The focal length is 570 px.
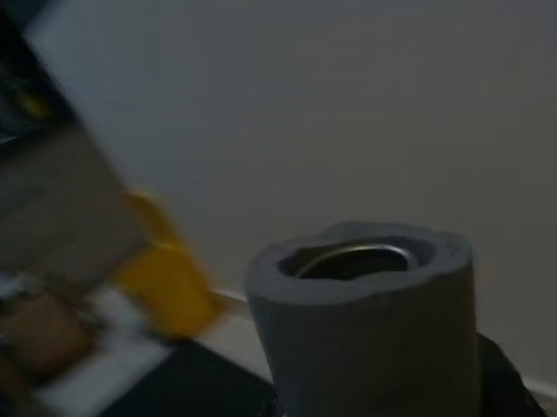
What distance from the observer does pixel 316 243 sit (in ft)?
0.253

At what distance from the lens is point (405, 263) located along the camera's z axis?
6.8 centimetres

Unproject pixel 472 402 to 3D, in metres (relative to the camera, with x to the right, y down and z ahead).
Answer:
(0.022, 0.022, 0.061)

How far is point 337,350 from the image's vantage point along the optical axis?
58 millimetres

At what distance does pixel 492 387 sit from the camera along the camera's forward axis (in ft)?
0.213

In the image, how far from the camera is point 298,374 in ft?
0.198

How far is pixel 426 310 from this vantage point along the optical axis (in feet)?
0.182

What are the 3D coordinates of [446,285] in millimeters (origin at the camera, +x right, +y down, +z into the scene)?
(17, 8, 56)

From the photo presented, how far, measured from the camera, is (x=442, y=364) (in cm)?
5.8

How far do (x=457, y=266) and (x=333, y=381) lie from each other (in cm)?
1.8

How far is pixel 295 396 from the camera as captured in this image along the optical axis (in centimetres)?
6.2

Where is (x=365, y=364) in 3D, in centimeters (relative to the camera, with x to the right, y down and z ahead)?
(0.9, 1.7, 5.9)

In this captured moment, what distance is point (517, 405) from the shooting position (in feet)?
0.207
